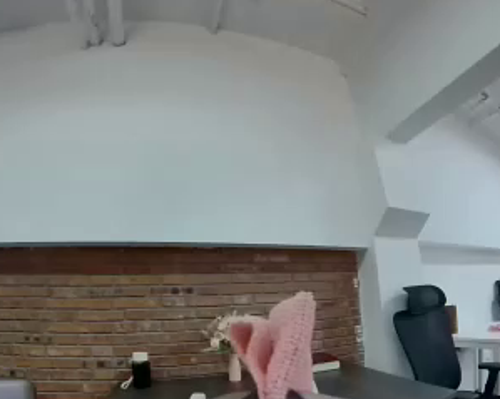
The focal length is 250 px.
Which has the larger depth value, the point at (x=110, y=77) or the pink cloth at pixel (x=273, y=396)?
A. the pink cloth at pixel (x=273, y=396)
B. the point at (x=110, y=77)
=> B
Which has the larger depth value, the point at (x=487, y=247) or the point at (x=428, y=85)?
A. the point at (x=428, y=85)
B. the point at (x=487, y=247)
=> B
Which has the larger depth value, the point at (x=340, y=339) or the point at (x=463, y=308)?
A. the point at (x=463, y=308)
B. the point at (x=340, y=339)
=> A
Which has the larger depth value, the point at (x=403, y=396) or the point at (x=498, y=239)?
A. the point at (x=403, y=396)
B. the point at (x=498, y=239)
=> B
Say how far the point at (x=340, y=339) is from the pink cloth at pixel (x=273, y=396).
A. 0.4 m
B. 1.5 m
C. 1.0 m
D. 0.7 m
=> B
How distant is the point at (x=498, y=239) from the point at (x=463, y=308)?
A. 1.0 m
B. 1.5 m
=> A
